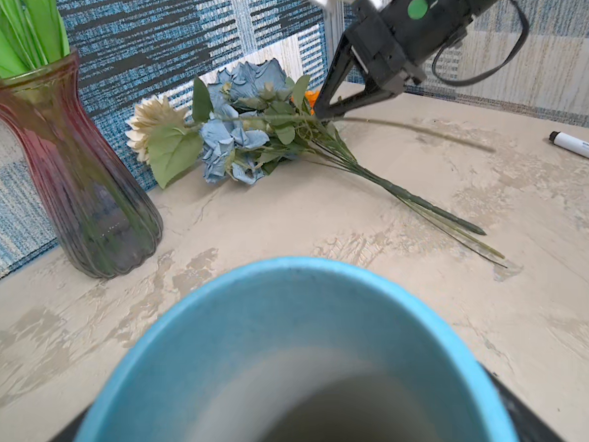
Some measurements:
which way in the cam pic up or down so the jaws face the long leaf seen at (7, 61) -> The gripper, to aim squarely at the long leaf seen at (7, 61), must move in the image up.
Looking down from my wrist, is the long leaf seen at (7, 61) off to my left? Return a boolean. -> true
How much does the wrist need to advance for the fingertips to be even with the long leaf seen at (7, 61)? -> The long leaf seen at (7, 61) lies ahead of the gripper tips, along the gripper axis, by 22.9 centimetres.
